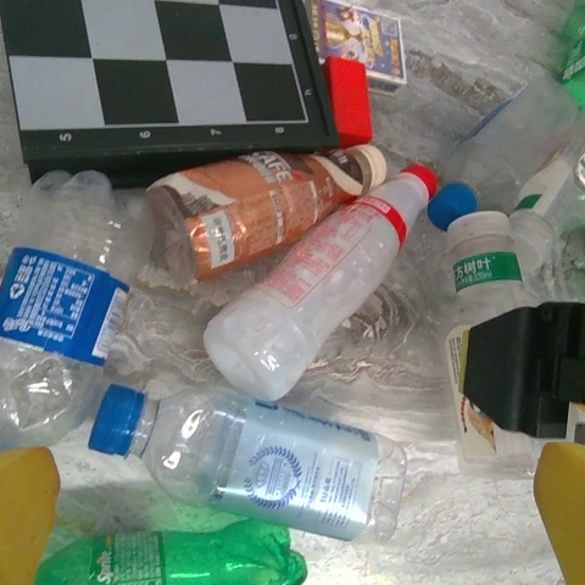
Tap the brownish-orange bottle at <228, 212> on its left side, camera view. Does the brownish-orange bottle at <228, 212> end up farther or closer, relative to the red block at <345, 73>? closer
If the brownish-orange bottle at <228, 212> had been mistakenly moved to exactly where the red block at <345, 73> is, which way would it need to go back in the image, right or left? left
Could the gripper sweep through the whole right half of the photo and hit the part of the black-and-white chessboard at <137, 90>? no
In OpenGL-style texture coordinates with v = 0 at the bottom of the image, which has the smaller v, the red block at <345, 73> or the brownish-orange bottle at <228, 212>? the brownish-orange bottle
